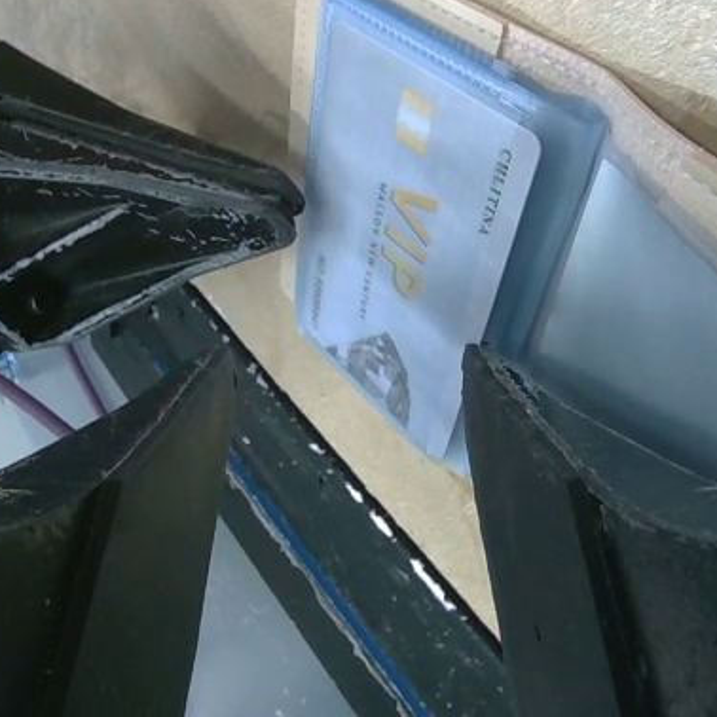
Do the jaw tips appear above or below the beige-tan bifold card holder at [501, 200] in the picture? Below.
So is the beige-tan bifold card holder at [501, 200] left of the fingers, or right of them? Right.
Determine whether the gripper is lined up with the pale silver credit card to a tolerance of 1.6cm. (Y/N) N.
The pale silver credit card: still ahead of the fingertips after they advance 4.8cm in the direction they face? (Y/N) N.
